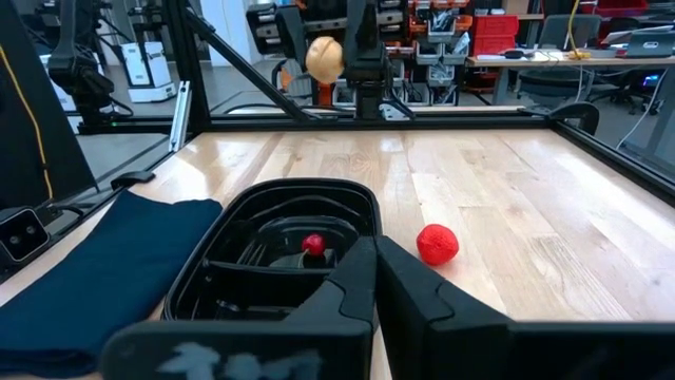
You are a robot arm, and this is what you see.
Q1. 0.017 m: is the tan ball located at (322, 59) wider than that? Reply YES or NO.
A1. YES

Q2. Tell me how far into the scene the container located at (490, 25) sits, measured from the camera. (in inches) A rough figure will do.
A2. 81 in

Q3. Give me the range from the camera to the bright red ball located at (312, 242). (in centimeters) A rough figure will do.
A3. 34 cm

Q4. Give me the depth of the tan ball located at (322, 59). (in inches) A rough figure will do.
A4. 13 in

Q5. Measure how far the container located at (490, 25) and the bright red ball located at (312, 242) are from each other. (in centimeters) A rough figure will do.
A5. 222 cm

